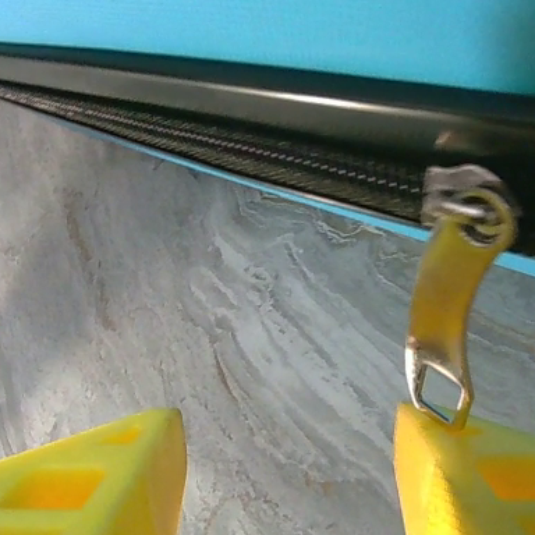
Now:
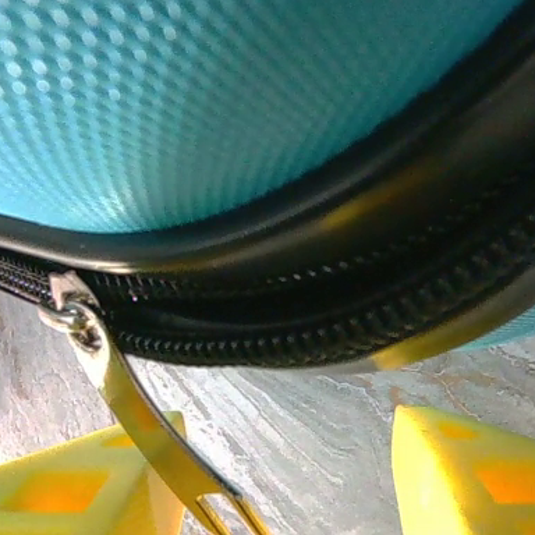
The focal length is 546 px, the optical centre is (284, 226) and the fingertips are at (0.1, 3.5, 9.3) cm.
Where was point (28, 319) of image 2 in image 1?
[119, 252]
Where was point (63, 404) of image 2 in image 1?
[157, 339]
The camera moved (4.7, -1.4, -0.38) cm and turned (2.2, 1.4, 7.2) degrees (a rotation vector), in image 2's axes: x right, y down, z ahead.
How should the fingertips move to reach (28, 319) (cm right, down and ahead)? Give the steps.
In image 1: (119, 252)
Lens distortion: small
With the camera's turn undone = (119, 252) rotated by (-2.2, -1.4, -7.2) degrees = (110, 295)
Parallax in x = 110 - 28 = 82 px
Pixels from centre = 110 - 284 = -174 px
Depth = (focal length * move right - pixels from centre * move ahead) / parallax = (546 * 4.7 - (-174) * (-0.38)) / 82 = (2566.2 - 66.12) / 82 = 2500.08 / 82 = 30.5 cm
Right of the camera = (x - centre x) * depth / focal length = (28 - 284) * 30.5 / 546 = -14.3 cm
Down from the camera = (y - centre y) * depth / focal length = (319 - 226) * 30.5 / 546 = 5.2 cm
From the fingertips = (right, down, depth) - fingertips = (-14.3, 5.2, 30.5) - (0.1, 3.5, 9.3) = (-14.4, 1.7, 21.2) cm
Between the fingers? no
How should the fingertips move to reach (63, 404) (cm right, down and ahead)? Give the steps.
In image 1: (157, 339)
Lens distortion: small
With the camera's turn undone = (157, 339) rotated by (-2.2, -1.4, -7.2) degrees = (158, 378)
Parallax in x = 158 - 63 = 95 px
Pixels from centre = 158 - 284 = -126 px
Depth = (focal length * move right - pixels from centre * move ahead) / parallax = (546 * 4.7 - (-126) * (-0.38)) / 95 = (2566.2 - 47.88) / 95 = 2518.32 / 95 = 26.5 cm
Right of the camera = (x - centre x) * depth / focal length = (63 - 284) * 26.5 / 546 = -10.7 cm
Down from the camera = (y - centre y) * depth / focal length = (404 - 226) * 26.5 / 546 = 8.6 cm
From the fingertips = (right, down, depth) - fingertips = (-10.7, 8.6, 26.5) - (0.1, 3.5, 9.3) = (-10.8, 5.1, 17.2) cm
Between the fingers? no
